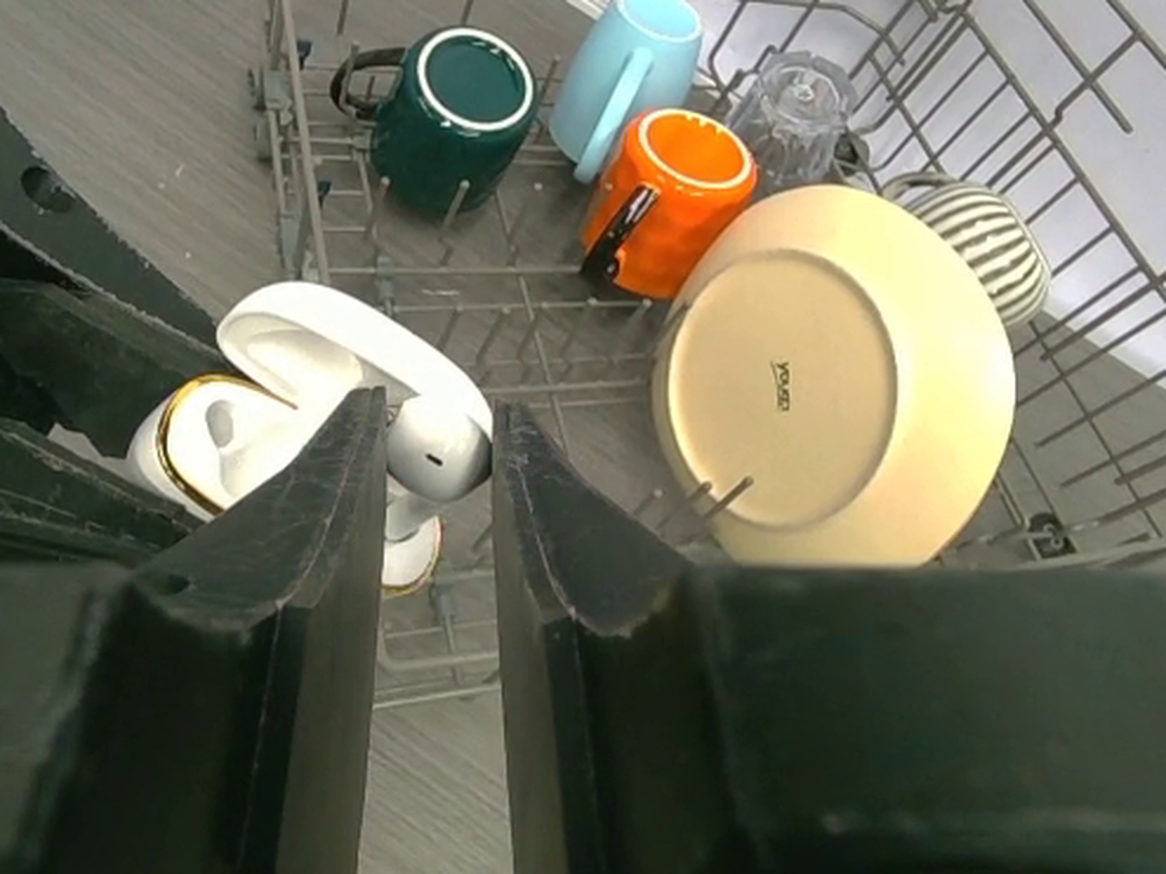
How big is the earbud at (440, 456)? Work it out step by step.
Physical span ≈ 1.7 cm
Opposite edges: (396, 417), (475, 487)
Span in the image = √((475 - 396)² + (487 - 417)²) = 106 px
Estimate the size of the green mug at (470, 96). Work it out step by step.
Physical span ≈ 10.7 cm
Opposite edges: (373, 157), (524, 64)
Span in the image = √((524 - 373)² + (157 - 64)²) = 177 px
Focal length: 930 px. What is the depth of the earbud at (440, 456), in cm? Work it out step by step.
Depth = focal length × physical span / span in the image = 930 × 1.7 / 106 = 14.9 cm
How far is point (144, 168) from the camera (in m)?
0.58
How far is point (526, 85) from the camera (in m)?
0.53
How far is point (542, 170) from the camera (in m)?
0.64
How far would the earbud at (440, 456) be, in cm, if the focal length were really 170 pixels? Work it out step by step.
Depth = focal length × physical span / span in the image = 170 × 1.7 / 106 = 2.7 cm
